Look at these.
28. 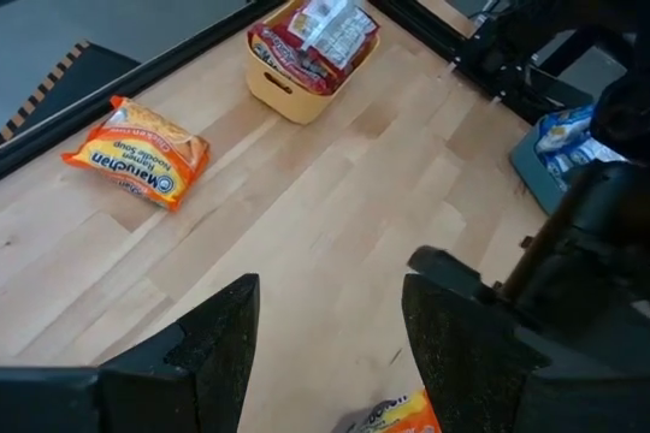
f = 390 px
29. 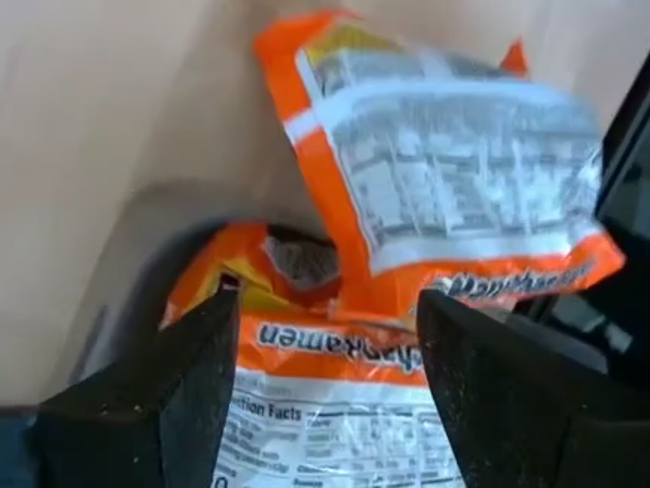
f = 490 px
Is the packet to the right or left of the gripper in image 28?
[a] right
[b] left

b

